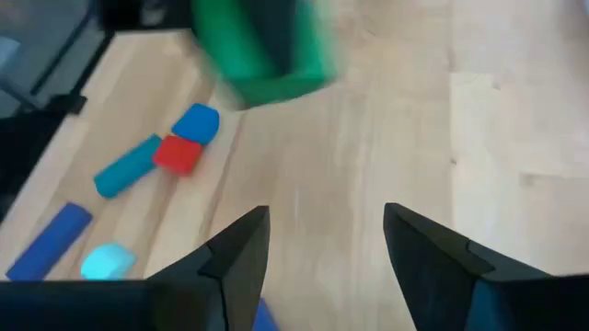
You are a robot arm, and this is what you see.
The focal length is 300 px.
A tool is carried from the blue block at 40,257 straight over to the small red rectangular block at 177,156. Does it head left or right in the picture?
right
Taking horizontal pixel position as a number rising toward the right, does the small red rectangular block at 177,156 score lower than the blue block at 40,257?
no
